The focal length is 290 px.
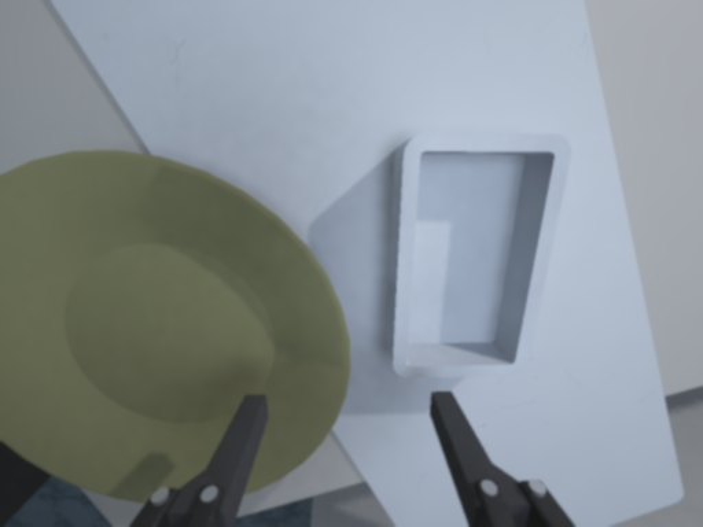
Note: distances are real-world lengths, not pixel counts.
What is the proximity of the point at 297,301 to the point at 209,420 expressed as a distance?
0.109 m

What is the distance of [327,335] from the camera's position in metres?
0.159

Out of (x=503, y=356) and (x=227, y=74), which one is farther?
(x=503, y=356)

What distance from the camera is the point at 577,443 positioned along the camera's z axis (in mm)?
213

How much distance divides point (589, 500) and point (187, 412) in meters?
0.308

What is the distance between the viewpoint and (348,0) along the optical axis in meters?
0.132

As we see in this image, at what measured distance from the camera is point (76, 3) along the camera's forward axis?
129 mm

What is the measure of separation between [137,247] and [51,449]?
0.446 feet

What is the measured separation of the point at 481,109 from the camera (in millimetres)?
147

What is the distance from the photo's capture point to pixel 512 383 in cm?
19.6

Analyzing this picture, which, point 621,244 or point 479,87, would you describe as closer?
point 479,87

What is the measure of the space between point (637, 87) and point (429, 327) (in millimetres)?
162

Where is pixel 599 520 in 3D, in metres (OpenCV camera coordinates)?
(0.200, 0.208, 0.238)

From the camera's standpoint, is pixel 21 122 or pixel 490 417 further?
pixel 490 417

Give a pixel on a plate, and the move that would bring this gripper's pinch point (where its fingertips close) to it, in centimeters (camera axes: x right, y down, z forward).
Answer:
[157,324], offset (-11.2, -3.1, 3.3)

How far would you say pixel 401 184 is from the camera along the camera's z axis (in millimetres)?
132

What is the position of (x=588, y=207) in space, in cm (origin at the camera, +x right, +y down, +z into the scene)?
(13.1, -3.1, 16.3)

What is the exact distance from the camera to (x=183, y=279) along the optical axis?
16.3 centimetres
